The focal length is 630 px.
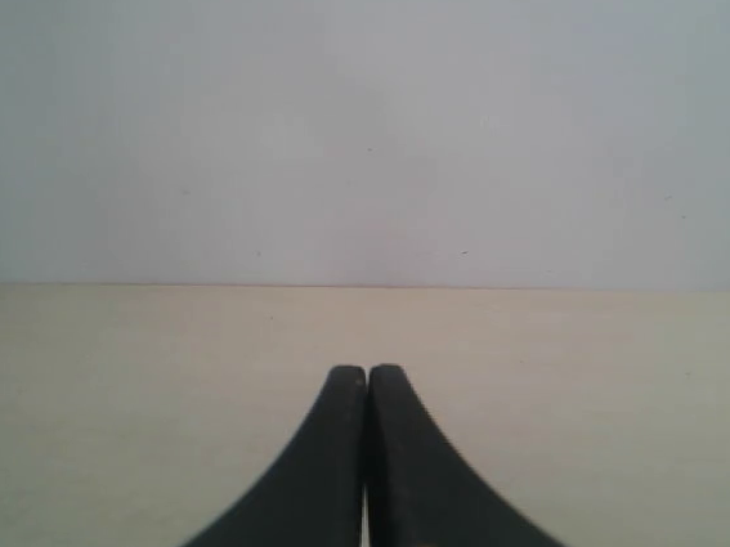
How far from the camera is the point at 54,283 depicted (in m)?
0.870

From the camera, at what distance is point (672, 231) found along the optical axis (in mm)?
620

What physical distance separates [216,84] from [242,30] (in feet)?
0.219

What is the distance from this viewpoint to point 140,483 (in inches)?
19.51

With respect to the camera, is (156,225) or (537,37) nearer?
(537,37)

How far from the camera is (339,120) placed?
0.651m

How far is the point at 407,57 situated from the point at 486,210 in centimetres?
17.6

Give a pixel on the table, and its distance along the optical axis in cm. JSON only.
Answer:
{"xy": [598, 402], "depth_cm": 51.3}

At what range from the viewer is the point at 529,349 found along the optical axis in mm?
591

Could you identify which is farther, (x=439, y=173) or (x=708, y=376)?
(x=439, y=173)

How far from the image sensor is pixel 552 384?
540 millimetres

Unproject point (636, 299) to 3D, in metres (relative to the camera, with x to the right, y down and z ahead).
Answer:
(0.273, 0.025, 0.646)

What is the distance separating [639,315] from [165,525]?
45.5cm

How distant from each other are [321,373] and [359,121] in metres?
0.257

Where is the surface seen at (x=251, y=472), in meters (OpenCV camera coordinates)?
(-0.085, 0.150, 0.490)

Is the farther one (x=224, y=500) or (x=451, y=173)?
(x=451, y=173)

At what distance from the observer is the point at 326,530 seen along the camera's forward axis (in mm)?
68

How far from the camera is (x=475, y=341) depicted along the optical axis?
2.013 ft
